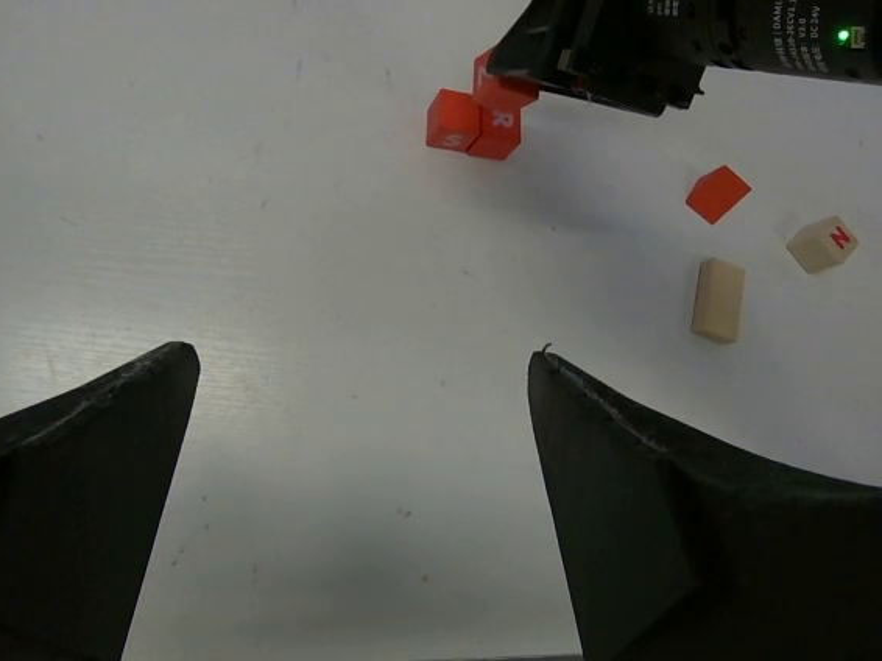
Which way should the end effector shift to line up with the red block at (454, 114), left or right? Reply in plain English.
It's right for the red block at (454, 114).
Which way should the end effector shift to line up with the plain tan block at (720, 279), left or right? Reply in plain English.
It's right for the plain tan block at (720, 279).
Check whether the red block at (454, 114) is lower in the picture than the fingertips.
No.
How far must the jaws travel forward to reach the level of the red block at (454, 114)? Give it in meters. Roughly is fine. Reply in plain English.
About 0.27 m.
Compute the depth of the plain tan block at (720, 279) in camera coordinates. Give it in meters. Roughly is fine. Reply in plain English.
It's about 0.45 m away.
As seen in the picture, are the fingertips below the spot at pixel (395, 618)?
No.
